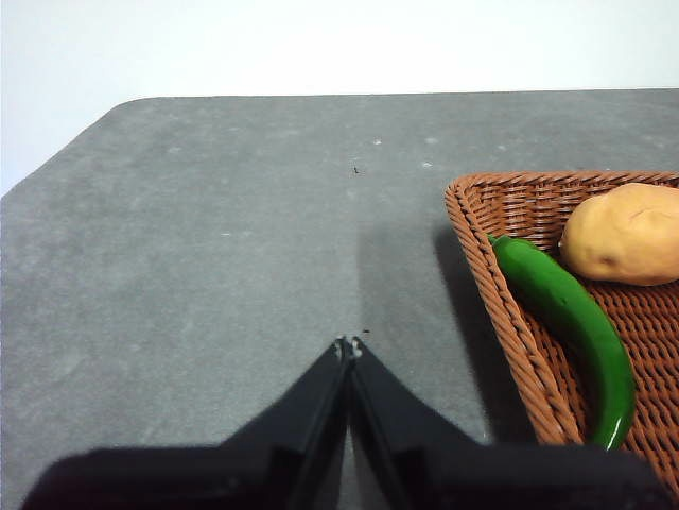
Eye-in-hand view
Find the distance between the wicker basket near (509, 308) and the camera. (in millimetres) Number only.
236
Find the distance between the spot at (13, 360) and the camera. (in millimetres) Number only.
286
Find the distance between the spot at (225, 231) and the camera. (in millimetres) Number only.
401
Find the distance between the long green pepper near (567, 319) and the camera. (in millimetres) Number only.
262
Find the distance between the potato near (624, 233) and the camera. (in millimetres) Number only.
289
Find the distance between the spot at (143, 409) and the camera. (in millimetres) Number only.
256
